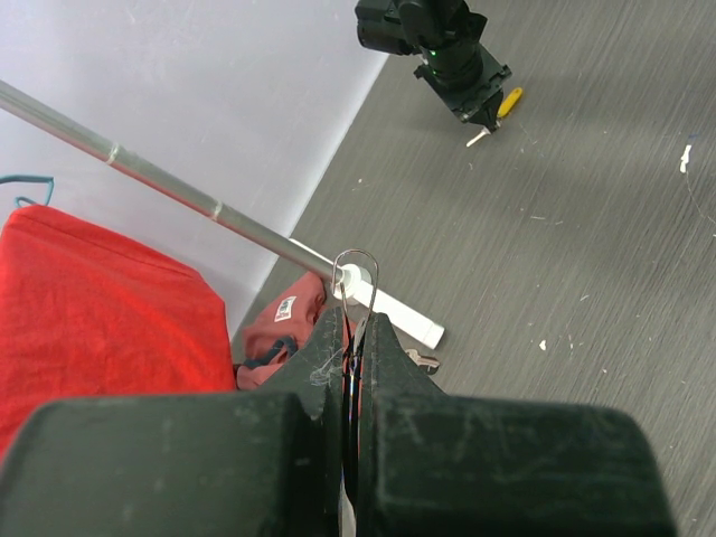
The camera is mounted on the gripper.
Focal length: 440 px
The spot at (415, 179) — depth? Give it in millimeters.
Around 669 mm

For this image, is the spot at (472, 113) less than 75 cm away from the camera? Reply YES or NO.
YES

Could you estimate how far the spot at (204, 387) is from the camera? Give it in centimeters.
Around 51.7 cm

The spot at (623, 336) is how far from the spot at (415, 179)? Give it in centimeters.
Around 36.4 cm

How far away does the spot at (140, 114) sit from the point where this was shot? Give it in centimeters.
Around 64.2 cm

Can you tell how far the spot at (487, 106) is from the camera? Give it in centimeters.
Around 53.6 cm

